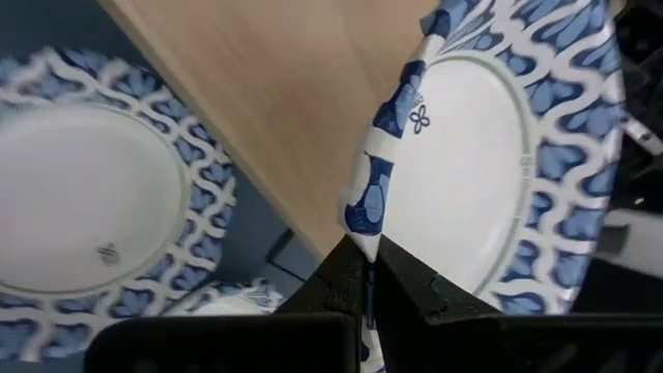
The distance between the camera and the spot at <315, 219> comes out to 19.1cm.
The distance between the camera and the spot at <448, 151> comes out to 15.6cm.
The distance between the camera and the spot at <232, 185> comes out to 27.1cm.
